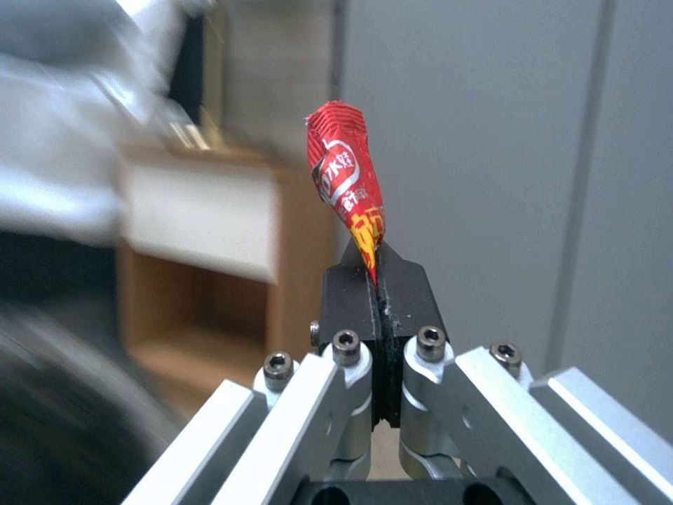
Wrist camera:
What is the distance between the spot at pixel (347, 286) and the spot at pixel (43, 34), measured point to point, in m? 0.80 m
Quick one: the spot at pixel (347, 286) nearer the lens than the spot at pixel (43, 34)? yes
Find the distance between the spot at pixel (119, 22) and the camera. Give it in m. 0.70 m
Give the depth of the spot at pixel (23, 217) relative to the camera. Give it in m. 0.58 m
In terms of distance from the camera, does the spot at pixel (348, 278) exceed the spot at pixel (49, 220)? no
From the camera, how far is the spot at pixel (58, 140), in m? 0.62 m
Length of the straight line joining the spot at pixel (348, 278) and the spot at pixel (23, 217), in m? 0.71 m
